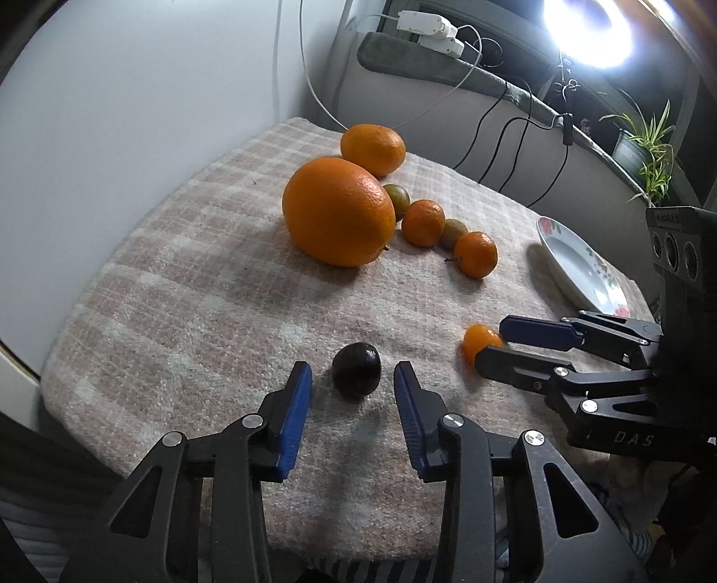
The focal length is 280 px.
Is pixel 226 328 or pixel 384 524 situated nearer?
pixel 384 524

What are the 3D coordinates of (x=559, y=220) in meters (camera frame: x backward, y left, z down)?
(-0.497, -0.485, -0.182)

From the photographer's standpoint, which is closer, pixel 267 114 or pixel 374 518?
pixel 374 518

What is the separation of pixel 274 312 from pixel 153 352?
7.1cm

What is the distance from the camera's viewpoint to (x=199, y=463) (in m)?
0.061

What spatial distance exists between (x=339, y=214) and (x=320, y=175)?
0.026 metres

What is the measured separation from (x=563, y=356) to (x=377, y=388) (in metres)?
0.170

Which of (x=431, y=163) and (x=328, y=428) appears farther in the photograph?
(x=431, y=163)

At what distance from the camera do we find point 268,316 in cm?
14.3

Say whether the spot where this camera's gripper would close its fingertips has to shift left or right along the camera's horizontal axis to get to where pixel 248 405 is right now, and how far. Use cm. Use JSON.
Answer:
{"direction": "left", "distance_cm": 4.7}

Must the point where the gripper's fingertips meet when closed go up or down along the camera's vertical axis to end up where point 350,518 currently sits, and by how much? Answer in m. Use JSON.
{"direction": "down", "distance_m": 0.058}

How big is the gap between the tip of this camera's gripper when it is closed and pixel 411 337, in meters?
0.044

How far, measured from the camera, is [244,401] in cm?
11.2

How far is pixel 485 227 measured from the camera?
0.920 feet

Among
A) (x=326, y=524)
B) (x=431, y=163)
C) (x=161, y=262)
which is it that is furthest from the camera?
(x=431, y=163)

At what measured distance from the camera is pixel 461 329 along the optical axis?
172mm

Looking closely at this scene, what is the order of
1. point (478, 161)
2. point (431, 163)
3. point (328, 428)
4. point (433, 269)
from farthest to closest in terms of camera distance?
point (478, 161) → point (431, 163) → point (433, 269) → point (328, 428)

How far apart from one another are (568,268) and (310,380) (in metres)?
0.349

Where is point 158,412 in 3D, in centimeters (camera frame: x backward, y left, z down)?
(-9.6, 9.0, 5.3)

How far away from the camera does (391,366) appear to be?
0.141 meters

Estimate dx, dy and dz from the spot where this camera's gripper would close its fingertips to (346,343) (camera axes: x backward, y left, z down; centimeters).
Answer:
(-1.4, 0.4, -1.1)

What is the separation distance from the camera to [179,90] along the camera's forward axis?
0.486 ft

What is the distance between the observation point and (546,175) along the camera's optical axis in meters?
0.441

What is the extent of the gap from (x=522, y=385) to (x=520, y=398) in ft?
0.146

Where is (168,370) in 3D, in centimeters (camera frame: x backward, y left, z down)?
(-10.9, 9.0, 3.5)

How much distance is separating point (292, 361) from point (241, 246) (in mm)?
89

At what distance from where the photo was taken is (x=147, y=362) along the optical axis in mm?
107
